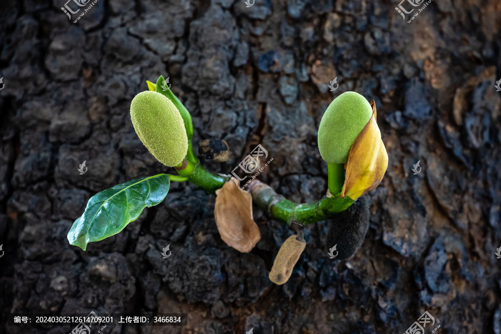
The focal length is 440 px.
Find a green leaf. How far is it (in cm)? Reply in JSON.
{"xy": [117, 208], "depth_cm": 22.2}
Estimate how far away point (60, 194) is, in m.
0.29
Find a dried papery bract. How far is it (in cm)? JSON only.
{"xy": [365, 161], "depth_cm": 19.7}
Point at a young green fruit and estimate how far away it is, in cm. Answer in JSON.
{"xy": [160, 127], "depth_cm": 21.4}
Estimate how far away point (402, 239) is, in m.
0.28
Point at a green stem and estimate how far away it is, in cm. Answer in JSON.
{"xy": [269, 195], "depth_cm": 25.5}
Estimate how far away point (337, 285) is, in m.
0.27
